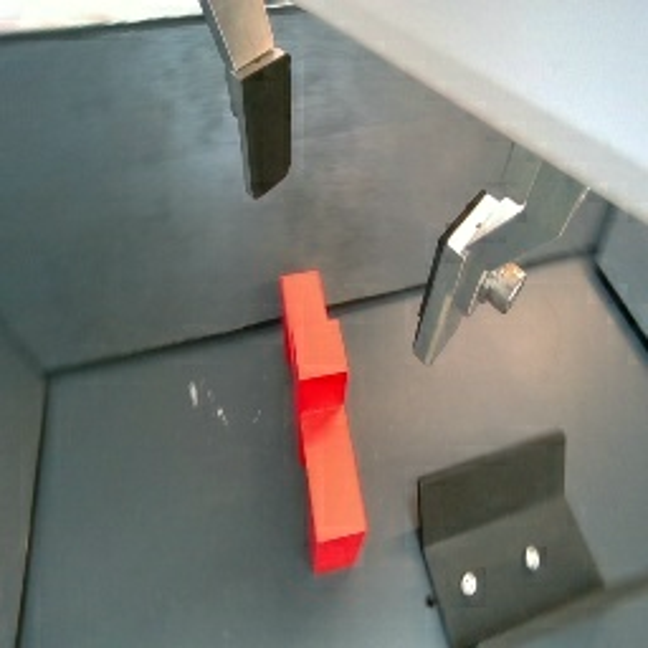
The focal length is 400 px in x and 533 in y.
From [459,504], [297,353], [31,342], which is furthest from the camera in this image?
[31,342]

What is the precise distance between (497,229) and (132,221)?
1.032 ft

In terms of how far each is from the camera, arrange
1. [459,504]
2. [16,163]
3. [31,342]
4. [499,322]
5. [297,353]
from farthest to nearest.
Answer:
[499,322] → [31,342] → [16,163] → [459,504] → [297,353]

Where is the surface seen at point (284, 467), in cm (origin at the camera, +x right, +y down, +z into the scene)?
(-2.5, 8.4, 31.6)

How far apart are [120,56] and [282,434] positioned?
0.874 feet

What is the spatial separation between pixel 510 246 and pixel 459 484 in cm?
21.3

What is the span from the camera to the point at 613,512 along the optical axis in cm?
30.8

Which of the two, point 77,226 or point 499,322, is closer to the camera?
point 77,226

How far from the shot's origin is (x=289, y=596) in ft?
0.901

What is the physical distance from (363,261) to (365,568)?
0.202 m

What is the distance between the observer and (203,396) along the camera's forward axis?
0.342 meters

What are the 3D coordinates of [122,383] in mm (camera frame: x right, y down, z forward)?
(-169, 37, 344)

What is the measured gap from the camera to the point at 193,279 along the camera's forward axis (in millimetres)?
352

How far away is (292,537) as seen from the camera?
0.292 m

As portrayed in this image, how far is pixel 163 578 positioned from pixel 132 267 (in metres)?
0.190

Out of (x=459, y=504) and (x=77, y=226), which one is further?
(x=77, y=226)

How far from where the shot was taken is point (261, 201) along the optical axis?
13.98 inches

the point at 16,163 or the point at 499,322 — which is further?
the point at 499,322

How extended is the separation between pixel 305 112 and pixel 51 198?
0.718ft

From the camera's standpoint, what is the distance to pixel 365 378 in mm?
355

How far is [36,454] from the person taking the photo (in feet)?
0.998

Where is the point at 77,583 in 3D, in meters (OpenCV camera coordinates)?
(-0.166, 0.134, 0.272)

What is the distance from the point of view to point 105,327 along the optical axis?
0.342 m
